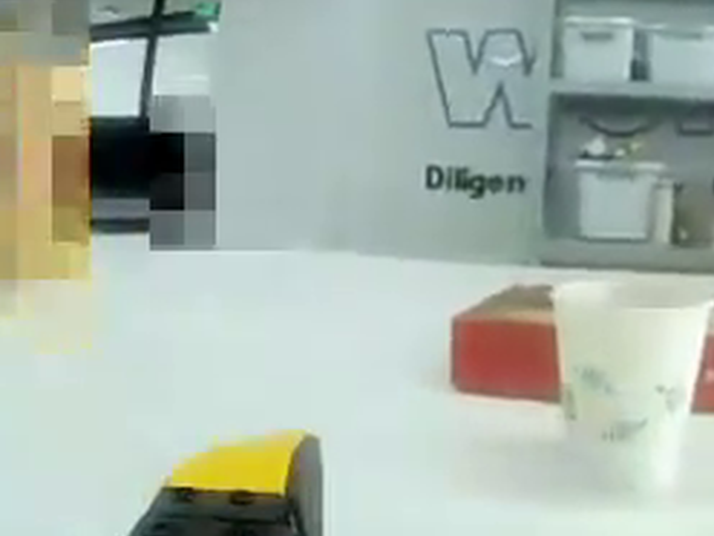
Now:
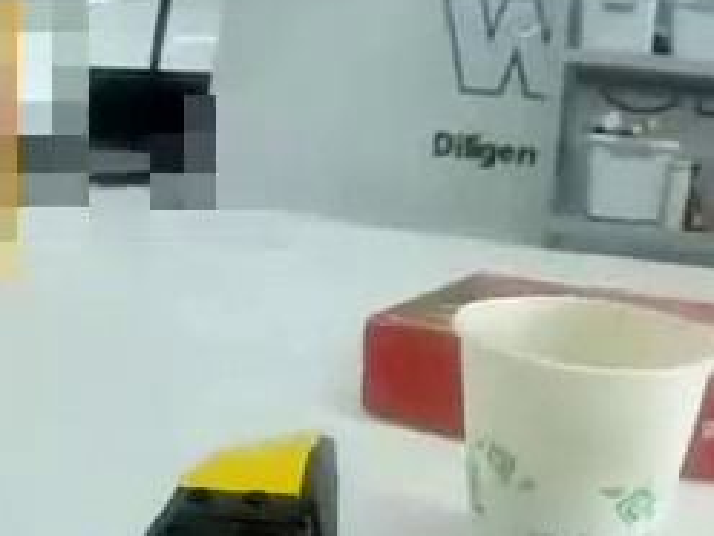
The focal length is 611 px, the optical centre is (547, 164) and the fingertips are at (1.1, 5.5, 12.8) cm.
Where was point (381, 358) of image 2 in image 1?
[467, 346]
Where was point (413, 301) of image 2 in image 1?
[479, 305]
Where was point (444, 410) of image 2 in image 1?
[526, 377]
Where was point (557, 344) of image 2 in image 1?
[633, 300]
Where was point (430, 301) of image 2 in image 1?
[492, 304]
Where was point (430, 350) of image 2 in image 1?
[509, 337]
